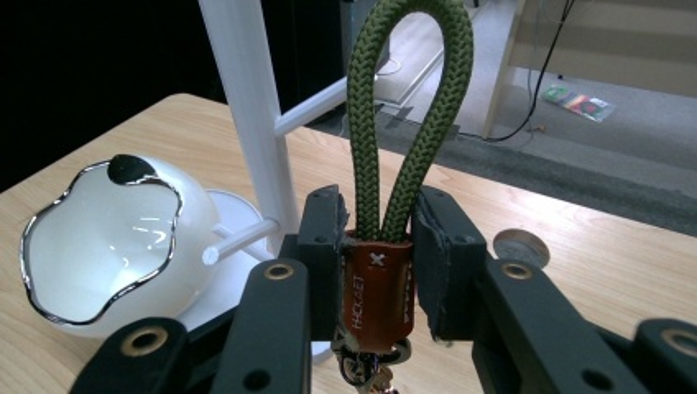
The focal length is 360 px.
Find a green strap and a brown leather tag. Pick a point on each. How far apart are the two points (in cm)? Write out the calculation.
Green strap: pixel (367, 191), depth ≈ 8.8 cm
Brown leather tag: pixel (378, 278), depth ≈ 8.9 cm
Gap in the image plane ≈ 2.2 cm
Depth gap = 8.9 − 8.8 = 0.1 cm
Straight-line distance = √(gap in the image plane² + depth gap²) = √(2.2² + 0.1²) = 2.2 cm
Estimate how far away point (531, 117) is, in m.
1.638
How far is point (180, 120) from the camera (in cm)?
51.6
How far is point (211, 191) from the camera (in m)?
0.383
